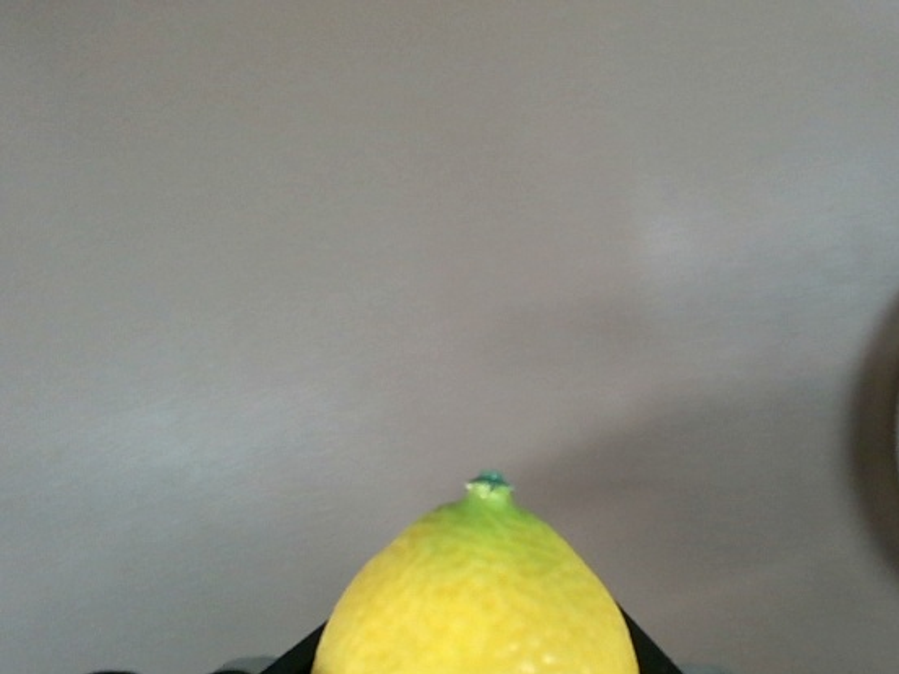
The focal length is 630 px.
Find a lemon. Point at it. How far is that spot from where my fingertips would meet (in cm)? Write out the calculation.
Where the fingertips would meet: at (486, 636), depth ~ 16.4 cm
Lemon: at (476, 658), depth ~ 9.6 cm
Forward = object depth - fingertip depth = 9.6 - 16.4 = -6.8 cm
Right of the fingertips ~ 0.3 cm
Down from the fingertips ~ -2.3 cm
Straight-line distance = sqrt(forward**2 + right**2 + down**2) = sqrt((-6.8)**2 + 0.3**2 + (-2.3)**2) = 7.2 cm
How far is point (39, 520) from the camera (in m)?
0.281
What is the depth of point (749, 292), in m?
0.293
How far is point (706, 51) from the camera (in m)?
0.288
